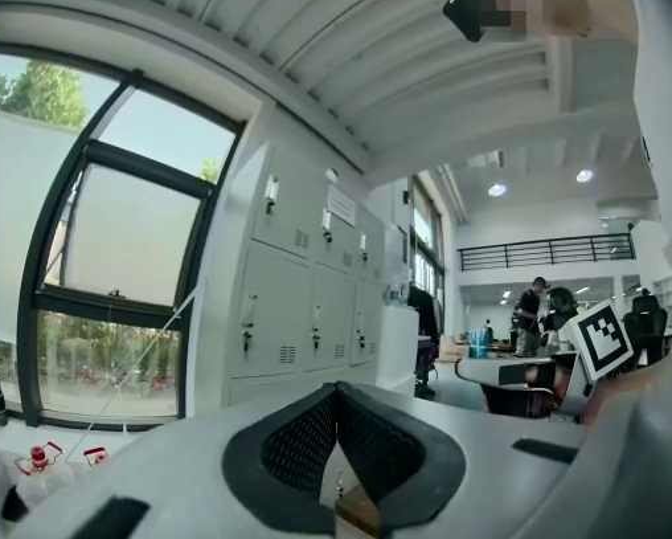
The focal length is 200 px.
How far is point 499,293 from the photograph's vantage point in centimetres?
518.3

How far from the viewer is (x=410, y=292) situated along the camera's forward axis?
98.62 inches

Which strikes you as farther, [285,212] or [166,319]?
[166,319]

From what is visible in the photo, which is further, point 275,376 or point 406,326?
point 406,326

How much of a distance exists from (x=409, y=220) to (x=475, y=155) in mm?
1533

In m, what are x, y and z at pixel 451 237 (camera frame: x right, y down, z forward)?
(3.418, -0.974, 5.497)

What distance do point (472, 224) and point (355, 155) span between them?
215.86 inches

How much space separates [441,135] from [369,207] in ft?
3.163

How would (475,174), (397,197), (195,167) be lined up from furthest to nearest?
(475,174), (397,197), (195,167)

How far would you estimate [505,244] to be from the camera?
481.1cm

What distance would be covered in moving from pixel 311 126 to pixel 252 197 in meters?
1.305

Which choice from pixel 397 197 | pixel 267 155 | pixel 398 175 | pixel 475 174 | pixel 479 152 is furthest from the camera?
pixel 475 174

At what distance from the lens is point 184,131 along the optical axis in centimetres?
105.9

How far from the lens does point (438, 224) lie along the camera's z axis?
5588 millimetres

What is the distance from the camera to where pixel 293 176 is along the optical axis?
780 mm

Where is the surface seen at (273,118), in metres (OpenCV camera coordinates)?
(-0.451, -1.131, 1.269)

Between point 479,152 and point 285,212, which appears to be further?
point 479,152

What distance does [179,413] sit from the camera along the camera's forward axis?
799 millimetres

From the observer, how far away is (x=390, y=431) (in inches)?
2.30

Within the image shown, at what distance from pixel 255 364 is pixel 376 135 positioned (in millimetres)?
2119

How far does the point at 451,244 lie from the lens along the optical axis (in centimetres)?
541.2

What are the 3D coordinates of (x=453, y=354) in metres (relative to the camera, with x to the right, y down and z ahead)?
(2.636, 1.851, 3.902)

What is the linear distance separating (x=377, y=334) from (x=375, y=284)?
11.78 inches
